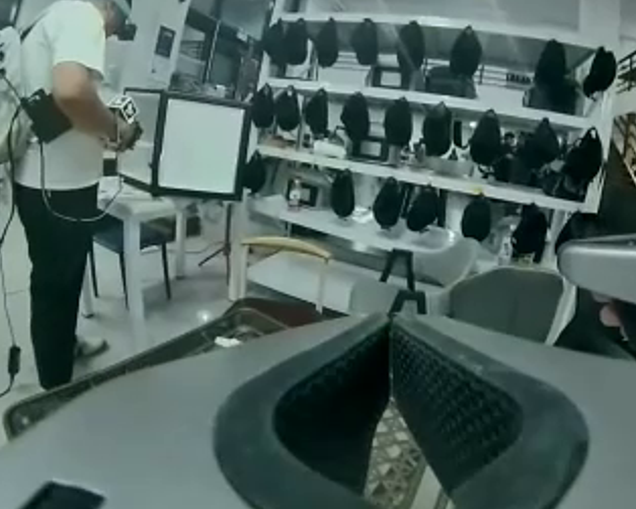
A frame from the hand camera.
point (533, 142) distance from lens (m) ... 1.10
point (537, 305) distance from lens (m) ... 0.96
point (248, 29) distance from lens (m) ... 5.10
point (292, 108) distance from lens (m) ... 1.58
